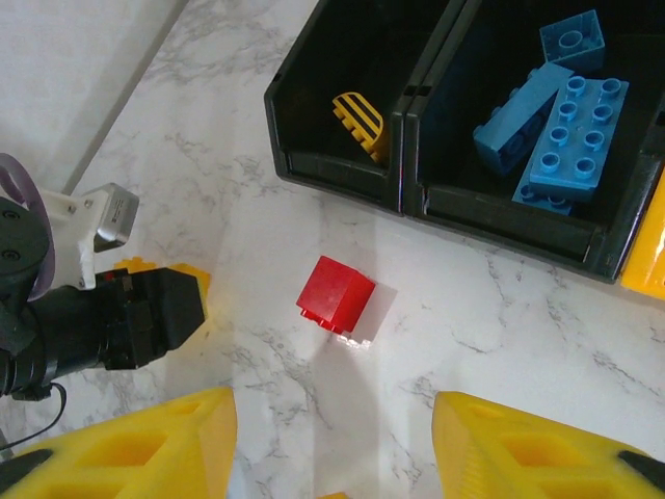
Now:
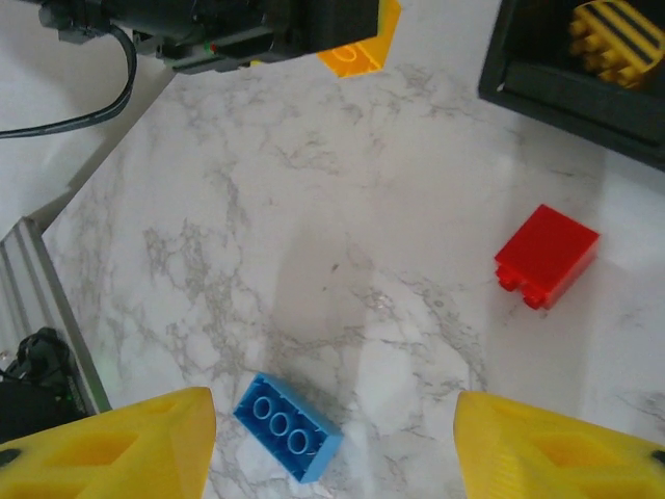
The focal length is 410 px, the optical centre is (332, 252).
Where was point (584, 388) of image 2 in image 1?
[379, 386]
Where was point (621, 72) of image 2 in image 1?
[362, 146]
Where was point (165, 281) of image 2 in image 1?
[79, 379]
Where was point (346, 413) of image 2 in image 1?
hidden
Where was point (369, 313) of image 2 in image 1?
[234, 366]
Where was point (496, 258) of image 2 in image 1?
[297, 303]
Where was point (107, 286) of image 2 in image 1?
hidden
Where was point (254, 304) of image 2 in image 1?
[150, 381]
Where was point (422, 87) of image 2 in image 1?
[254, 173]
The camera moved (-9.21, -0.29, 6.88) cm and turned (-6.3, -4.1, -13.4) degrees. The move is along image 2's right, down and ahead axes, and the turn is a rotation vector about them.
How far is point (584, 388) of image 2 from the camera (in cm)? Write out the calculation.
Match in image 1: (379, 386)
Lens distortion: small
Corrected for the turn = (379, 386) rotated by (6.3, 4.1, 13.4) degrees = (380, 349)
Parallax in x = 380 - 584 = -204 px
Pixels from centre = 380 - 332 = 48 px
Depth = (focal length * move right - pixels from centre * move ahead) / parallax = (410 * (-9.21) - 48 * 6.88) / (-204) = (-3776.1 - 330.24) / (-204) = -4106.34 / (-204) = 20.1 cm
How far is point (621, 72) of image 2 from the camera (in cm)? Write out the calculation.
Match in image 1: (362, 146)
Lens distortion: small
Corrected for the turn = (362, 146) rotated by (6.3, 4.1, 13.4) degrees = (423, 109)
Parallax in x = 423 - 621 = -198 px
Pixels from centre = 423 - 332 = 91 px
Depth = (focal length * move right - pixels from centre * move ahead) / parallax = (410 * (-9.21) - 91 * 6.88) / (-198) = (-3776.1 - 626.08) / (-198) = -4402.18 / (-198) = 22.2 cm
